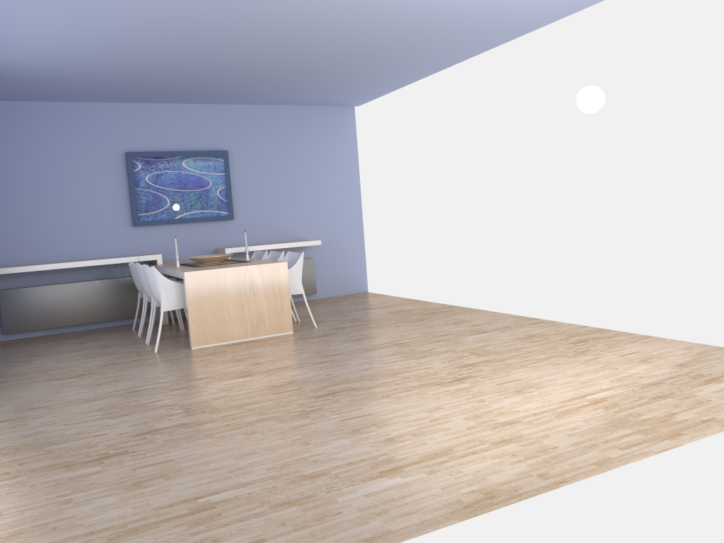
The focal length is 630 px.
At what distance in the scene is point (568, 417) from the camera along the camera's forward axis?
3203 mm

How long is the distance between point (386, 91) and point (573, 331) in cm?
426

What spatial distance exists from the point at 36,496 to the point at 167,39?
12.7ft

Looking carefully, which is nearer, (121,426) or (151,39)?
(121,426)

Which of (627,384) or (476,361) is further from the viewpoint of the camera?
(476,361)

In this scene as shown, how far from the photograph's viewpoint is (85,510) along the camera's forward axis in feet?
8.29

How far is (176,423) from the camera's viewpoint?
358cm

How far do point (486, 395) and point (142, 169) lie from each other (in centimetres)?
562

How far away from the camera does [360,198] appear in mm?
9118

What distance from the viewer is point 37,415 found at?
13.0 ft

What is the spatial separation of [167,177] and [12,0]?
3717 millimetres

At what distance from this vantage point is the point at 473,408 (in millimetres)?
3465

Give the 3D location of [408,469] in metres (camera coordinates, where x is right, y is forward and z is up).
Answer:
(0.20, 2.70, -0.85)

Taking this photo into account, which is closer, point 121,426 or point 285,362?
point 121,426

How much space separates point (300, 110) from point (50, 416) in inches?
228

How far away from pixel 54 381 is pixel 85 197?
10.6 ft

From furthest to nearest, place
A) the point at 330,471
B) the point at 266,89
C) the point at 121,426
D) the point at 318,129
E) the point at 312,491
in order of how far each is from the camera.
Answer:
the point at 318,129, the point at 266,89, the point at 121,426, the point at 330,471, the point at 312,491

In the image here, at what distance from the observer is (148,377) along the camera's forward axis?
15.8 ft

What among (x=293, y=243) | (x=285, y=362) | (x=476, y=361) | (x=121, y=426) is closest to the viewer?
(x=121, y=426)

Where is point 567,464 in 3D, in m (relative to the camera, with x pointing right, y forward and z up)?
(0.86, 2.63, -0.81)

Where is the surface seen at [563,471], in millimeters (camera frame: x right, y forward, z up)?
(821, 2559, -818)

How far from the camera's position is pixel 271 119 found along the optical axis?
8466 mm

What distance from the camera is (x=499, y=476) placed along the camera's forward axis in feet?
8.41
